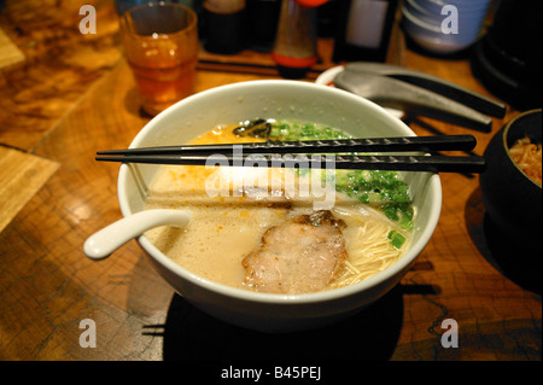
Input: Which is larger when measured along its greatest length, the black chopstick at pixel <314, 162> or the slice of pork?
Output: black chopstick
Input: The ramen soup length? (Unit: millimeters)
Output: 168
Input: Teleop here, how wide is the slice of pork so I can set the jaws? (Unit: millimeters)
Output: 44
